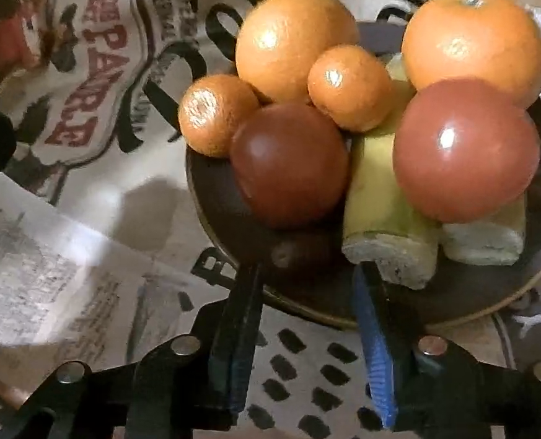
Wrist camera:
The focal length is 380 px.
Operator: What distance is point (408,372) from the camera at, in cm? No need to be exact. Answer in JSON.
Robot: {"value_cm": 7}
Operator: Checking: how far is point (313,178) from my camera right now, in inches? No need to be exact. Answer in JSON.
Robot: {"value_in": 5}
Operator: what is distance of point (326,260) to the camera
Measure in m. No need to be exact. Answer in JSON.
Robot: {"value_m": 0.15}
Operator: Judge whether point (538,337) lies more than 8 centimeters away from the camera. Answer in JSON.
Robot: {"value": true}
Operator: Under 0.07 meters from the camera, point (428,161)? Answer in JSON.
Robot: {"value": false}
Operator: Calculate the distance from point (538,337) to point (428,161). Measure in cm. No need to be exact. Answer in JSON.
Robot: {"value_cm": 10}
